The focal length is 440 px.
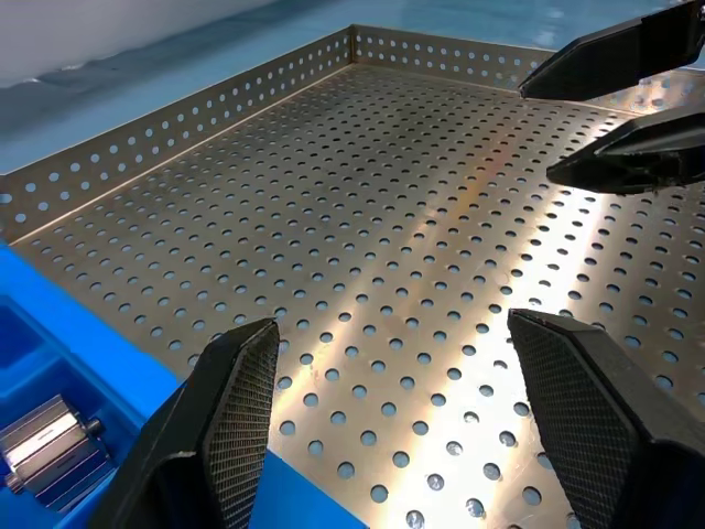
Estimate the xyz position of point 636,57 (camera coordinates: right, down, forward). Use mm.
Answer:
(123, -92, 186)

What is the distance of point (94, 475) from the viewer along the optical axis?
0.541 feet

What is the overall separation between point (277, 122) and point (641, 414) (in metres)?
0.40

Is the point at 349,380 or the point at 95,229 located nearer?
the point at 349,380

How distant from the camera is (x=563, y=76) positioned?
198 mm

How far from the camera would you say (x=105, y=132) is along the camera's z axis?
32.7 centimetres

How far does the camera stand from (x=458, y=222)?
0.29 metres

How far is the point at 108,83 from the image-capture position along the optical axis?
0.49 metres

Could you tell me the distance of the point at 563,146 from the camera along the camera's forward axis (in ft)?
1.16

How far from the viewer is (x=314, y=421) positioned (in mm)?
196

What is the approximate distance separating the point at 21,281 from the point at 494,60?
42.6 cm

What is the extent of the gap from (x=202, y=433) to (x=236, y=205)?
27.1 cm

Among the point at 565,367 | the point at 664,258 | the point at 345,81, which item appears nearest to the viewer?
the point at 565,367

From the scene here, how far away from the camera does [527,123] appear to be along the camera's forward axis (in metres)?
0.39

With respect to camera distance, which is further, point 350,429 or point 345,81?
point 345,81

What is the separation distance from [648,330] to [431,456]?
0.434 feet

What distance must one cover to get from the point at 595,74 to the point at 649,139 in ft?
0.23

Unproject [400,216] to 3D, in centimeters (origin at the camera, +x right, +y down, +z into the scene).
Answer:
(3.2, -3.5, 29.9)

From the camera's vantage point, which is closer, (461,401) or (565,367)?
(565,367)

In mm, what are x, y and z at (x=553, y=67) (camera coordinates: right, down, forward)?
(92, -92, 197)

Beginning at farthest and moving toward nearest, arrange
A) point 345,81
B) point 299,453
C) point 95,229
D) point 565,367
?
point 345,81 → point 95,229 → point 299,453 → point 565,367

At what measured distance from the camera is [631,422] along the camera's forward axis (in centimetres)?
6.3

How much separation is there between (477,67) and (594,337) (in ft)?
1.40
